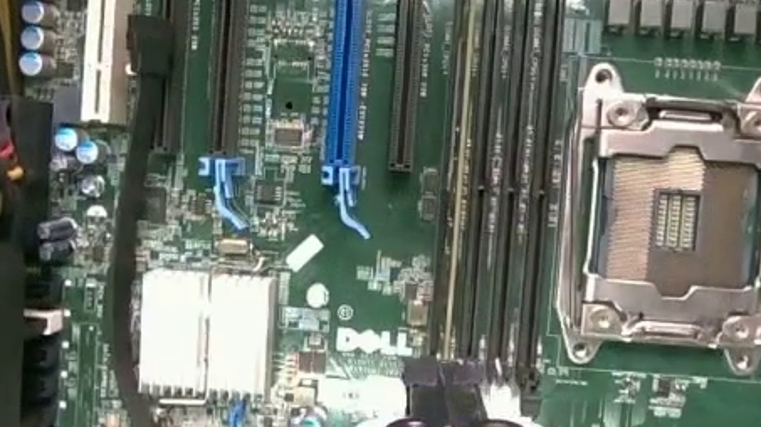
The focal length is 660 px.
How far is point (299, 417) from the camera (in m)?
0.236
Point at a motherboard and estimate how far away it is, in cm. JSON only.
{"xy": [513, 37], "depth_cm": 22.7}
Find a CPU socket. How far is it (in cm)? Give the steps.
Pixel: (677, 182)
Edges: (666, 343), (683, 99)
Span in the image = sqrt((683 - 666)**2 + (343 - 99)**2) = 245 px
Physical span ~ 8.4 cm
Distance = focal length * physical span / span in the image = 660 * 8.4 / 245 = 22.6 cm
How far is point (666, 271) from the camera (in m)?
0.227
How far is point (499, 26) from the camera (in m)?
0.227
